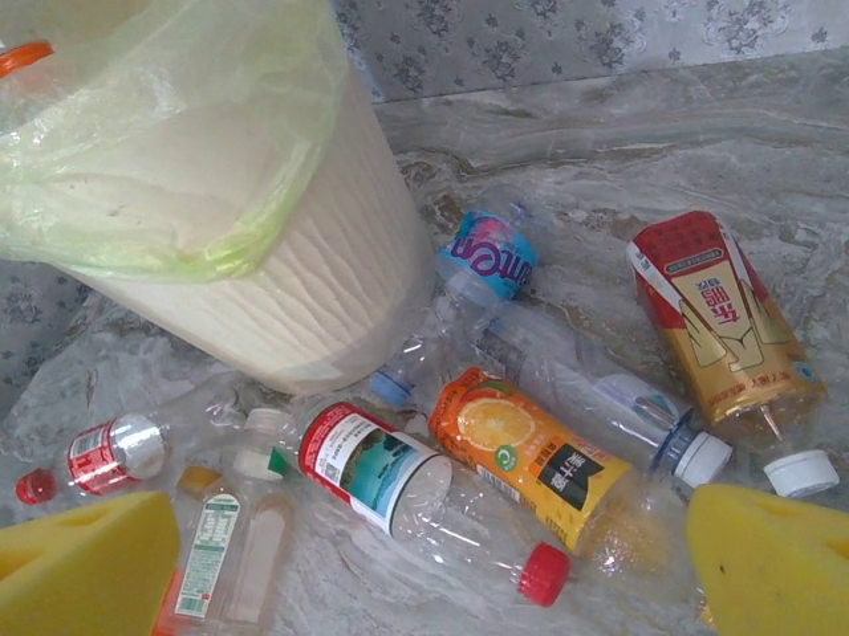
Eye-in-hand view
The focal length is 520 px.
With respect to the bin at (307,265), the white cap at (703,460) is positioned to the right in the frame.
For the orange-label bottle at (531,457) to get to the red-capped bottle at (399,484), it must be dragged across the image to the left.
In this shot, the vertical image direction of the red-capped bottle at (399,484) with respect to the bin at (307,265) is down.
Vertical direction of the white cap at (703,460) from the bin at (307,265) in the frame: down
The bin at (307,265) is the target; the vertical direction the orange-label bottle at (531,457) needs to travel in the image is up.
